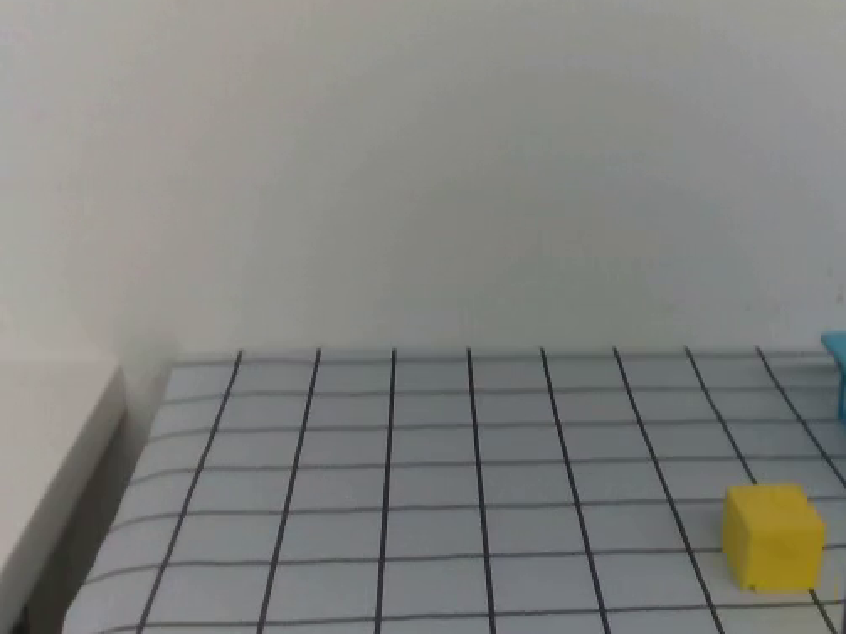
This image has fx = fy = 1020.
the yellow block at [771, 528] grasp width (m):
0.050
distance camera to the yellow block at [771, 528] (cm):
48.7
